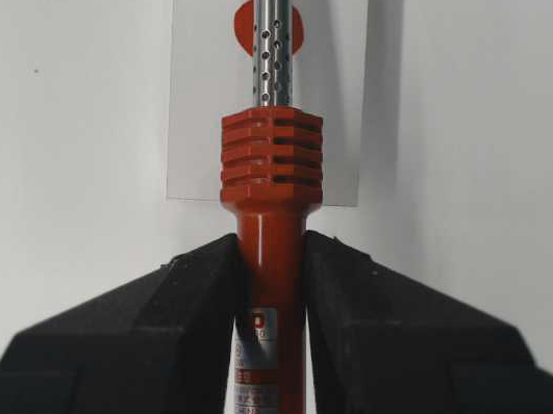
- Give me the depth of point [495, 179]. Report lengths in cm. A rough figure will do. Tell me briefly.
- Its depth is about 22 centimeters.
- So how far away from us is point [259, 217] in this picture in cm? A rough figure will do. Tell me briefly.
- It's about 15 centimeters away.
- Looking at this photo, is point [300, 280] or point [46, 117] farther from where the picture was taken? Tell me briefly.
- Farther: point [46, 117]
- Guess how far point [85, 190] is from the lens. Report lengths in cm. A rough figure will do. Tell me briefly.
- I'd say 21 centimeters.
